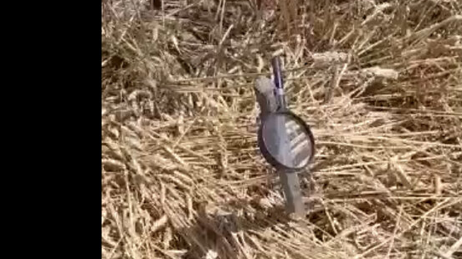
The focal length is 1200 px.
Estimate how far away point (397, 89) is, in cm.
271.4
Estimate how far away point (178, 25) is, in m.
2.880
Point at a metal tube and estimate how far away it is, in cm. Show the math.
Location: (276, 143)
Edge pixels: (274, 58), (299, 216)
Span in the image = sqrt((299 - 274)^2 + (216 - 58)^2) = 160 px
Real span ≈ 30.0 cm
Distance = focal length * real span / span in the image = 1200 * 30.0 / 160 = 225.0 cm
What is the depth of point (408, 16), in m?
2.783
